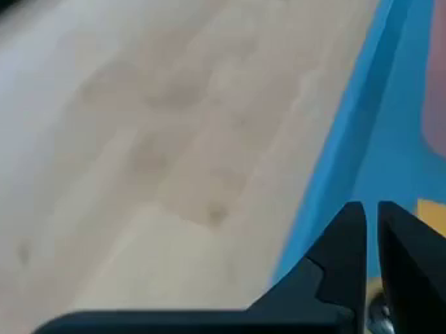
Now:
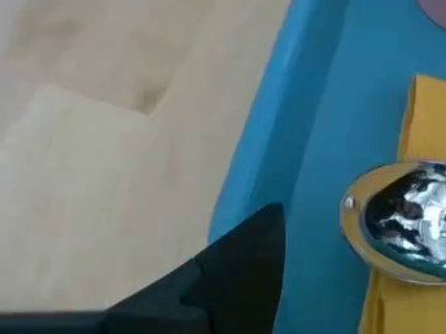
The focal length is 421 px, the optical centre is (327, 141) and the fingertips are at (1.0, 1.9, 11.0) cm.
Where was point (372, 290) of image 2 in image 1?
out of view
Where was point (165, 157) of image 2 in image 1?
[225, 262]
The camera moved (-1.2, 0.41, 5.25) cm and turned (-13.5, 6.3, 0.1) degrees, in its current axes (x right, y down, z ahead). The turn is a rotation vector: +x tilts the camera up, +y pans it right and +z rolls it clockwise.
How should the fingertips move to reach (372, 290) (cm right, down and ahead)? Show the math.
Match in image 1: out of view, so can't triangulate
Depth ≈ 13.1 cm
Right of the camera = (x - centre x) * depth / focal length = (372 - 327) * 13.1 / 421 = 1.4 cm
Down from the camera = (y - centre y) * depth / focal length = (290 - 141) * 13.1 / 421 = 4.6 cm
Offset = (right, down, depth) - fingertips = (1.4, 4.6, 13.1) - (1.0, 1.9, 11.0) = (0.4, 2.7, 2.1) cm
Is that point where the fingertips would close? no
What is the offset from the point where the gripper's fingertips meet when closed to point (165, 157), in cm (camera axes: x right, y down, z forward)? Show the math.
Match in image 1: (225, 262)
Lens distortion: small, but the parallax is too slight for a reliable depth
Depth ≈ 15.8 cm
Right of the camera = (x - centre x) * depth / focal length = (165 - 327) * 15.8 / 421 = -6.1 cm
Down from the camera = (y - centre y) * depth / focal length = (157 - 141) * 15.8 / 421 = 0.6 cm
Offset = (right, down, depth) - fingertips = (-6.1, 0.6, 15.8) - (1.0, 1.9, 11.0) = (-7.1, -1.3, 4.8) cm
Is that point where the fingertips would close? no
